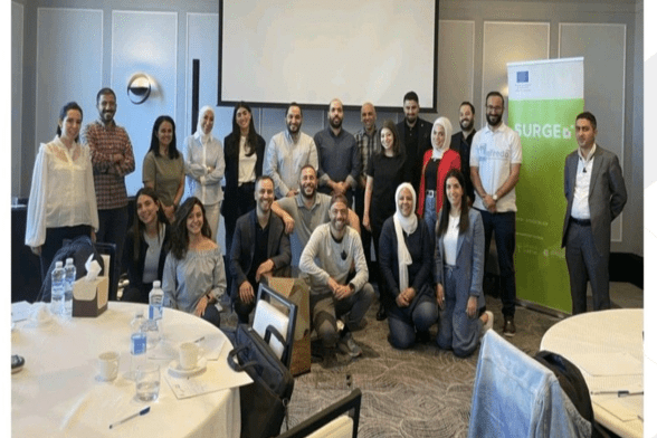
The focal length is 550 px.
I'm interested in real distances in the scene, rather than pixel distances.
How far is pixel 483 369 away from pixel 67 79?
562cm

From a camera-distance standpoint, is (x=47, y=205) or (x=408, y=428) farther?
(x=47, y=205)

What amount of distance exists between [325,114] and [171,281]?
3.34m

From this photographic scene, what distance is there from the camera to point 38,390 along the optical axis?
1.55 m

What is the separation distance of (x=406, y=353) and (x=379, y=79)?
3.13 meters

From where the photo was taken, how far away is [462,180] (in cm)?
374

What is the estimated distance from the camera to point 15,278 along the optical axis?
3.95 m

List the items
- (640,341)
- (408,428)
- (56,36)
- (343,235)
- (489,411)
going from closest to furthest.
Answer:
(489,411), (640,341), (408,428), (343,235), (56,36)

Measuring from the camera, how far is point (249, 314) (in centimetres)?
385

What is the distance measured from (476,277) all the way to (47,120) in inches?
187

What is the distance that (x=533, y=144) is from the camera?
4.79 meters

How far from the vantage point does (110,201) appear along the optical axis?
3971mm

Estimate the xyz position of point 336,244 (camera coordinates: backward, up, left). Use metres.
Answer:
(-3.69, -0.17, -0.06)

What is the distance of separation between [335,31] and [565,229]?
3.12 m

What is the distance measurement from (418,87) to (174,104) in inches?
103

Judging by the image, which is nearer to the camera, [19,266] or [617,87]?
[19,266]

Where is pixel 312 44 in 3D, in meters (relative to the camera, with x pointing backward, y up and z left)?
(-5.73, 1.83, 0.17)

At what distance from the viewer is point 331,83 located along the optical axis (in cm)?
574

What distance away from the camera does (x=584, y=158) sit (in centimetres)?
400

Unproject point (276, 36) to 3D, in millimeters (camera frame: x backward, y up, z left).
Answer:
(-5683, 1894, 539)

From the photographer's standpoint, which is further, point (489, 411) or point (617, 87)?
point (617, 87)

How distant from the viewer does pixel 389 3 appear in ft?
18.7

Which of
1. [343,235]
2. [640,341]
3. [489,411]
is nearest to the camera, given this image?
[489,411]
